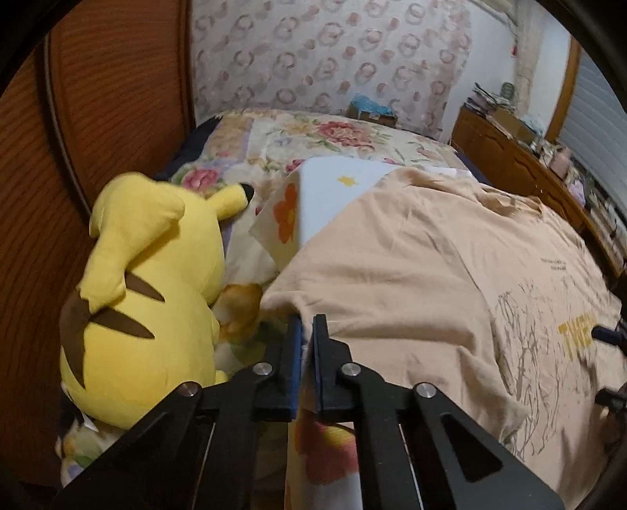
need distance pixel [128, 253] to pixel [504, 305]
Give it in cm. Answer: approx. 37.7cm
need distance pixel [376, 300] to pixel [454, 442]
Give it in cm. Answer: approx. 9.8cm
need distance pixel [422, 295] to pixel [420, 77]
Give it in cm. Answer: approx. 206.9cm
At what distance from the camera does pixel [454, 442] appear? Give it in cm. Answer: approx. 4.8cm
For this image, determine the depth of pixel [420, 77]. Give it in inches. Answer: approx. 52.1in
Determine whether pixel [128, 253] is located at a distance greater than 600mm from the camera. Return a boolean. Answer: false
